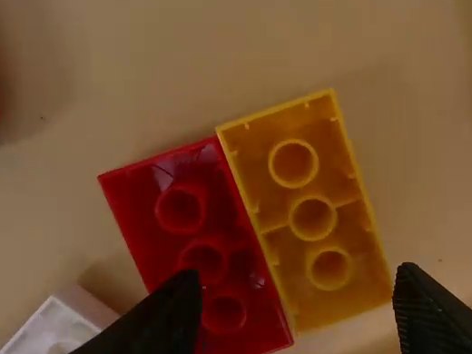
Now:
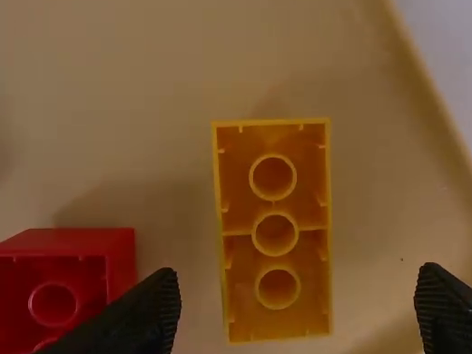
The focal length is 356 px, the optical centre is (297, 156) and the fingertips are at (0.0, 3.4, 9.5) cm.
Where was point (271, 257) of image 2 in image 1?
[315, 242]
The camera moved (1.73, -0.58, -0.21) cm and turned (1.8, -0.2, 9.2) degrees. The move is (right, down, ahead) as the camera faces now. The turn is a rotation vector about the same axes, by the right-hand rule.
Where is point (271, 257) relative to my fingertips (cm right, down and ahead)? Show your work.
Match in image 1: (315, 242)
Lens distortion: small
With the camera's turn undone = (315, 242) rotated by (-1.8, 0.2, -9.2) degrees = (331, 250)
Disparity in x = 331 - 271 = 60 px
Pixels from centre = 331 - 297 = 34 px
Depth = (focal length × move right - pixels from centre × move ahead) / disparity = (356 × 1.73 - 34 × (-0.21)) / 60 = (615.88 - (-7.14)) / 60 = 623.02 / 60 = 10.4 cm
Right of the camera = (x - centre x) × depth / focal length = (271 - 297) × 10.4 / 356 = -0.8 cm
Down from the camera = (y - centre y) × depth / focal length = (257 - 156) × 10.4 / 356 = 3.0 cm
Offset = (right, down, depth) - fingertips = (-0.8, 3.0, 10.4) - (0.0, 3.4, 9.5) = (-0.8, -0.4, 0.9) cm
Would the fingertips close on that exact spot? maybe
